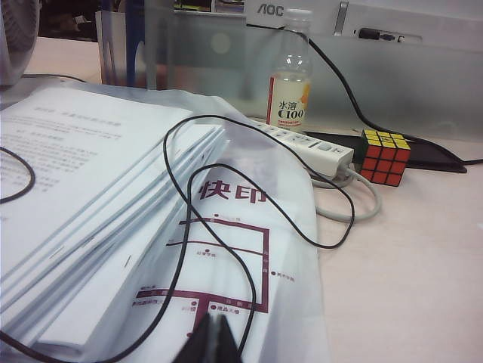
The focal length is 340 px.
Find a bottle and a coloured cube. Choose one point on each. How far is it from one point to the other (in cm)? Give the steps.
Bottle: at (289, 90), depth ≈ 53.5 cm
Coloured cube: at (383, 153), depth ≈ 47.1 cm
Difference across the image ≈ 15.9 cm
Depth difference = 53.5 - 47.1 = 6.4 cm
Straight-line distance = √(difference across the image² + depth difference²) = √(15.9² + 6.4²) = 17.1 cm
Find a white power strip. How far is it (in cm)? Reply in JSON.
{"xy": [324, 156], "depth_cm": 45.7}
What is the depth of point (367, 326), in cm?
28.3
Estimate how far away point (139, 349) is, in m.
0.217
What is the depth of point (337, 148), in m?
0.481
